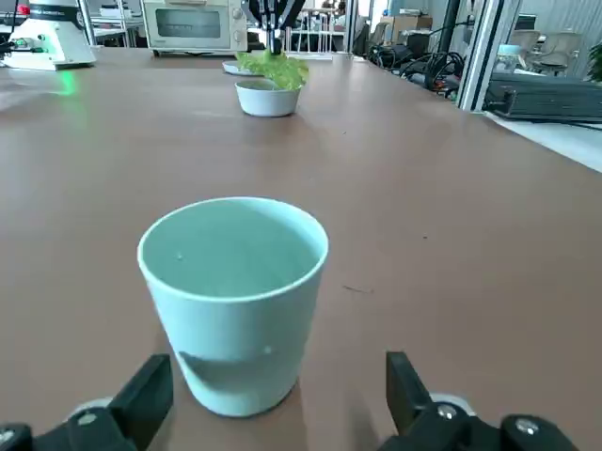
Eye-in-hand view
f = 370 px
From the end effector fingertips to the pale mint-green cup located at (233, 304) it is 0.049 metres.
